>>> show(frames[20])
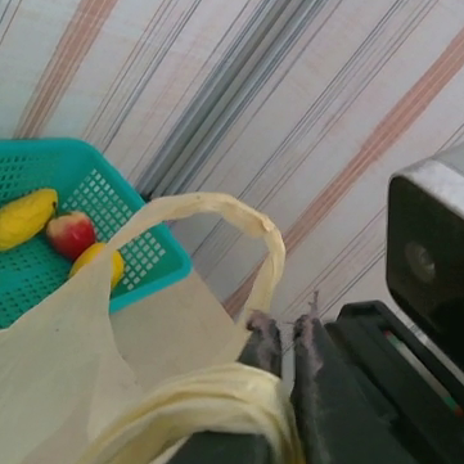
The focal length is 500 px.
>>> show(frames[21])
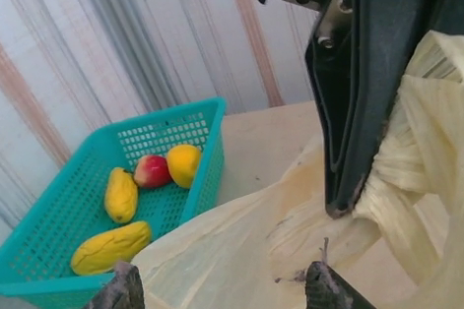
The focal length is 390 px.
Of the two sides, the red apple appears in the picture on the left.
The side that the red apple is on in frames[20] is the left.
